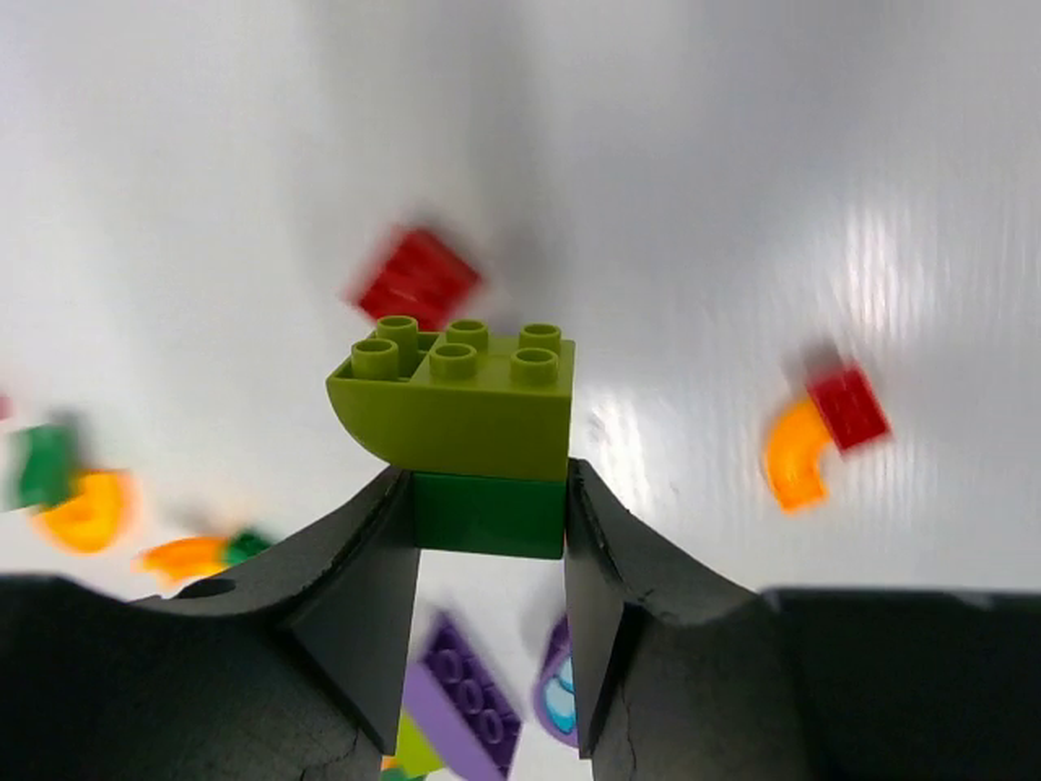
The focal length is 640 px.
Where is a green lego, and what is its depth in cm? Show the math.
Pixel: (482, 405)
Opposite edges: (327, 387), (570, 404)
Apparent size = √((570 − 327)² + (404 − 387)²) = 244 px
Real size ≈ 4.7 cm
Distance = focal length × real size / apparent size = 640 × 4.7 / 244 = 12.3 cm
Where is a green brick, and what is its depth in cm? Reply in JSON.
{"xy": [496, 516], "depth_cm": 13.2}
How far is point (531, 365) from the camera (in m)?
0.122
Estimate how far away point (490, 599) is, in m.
0.262
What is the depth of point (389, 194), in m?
0.220
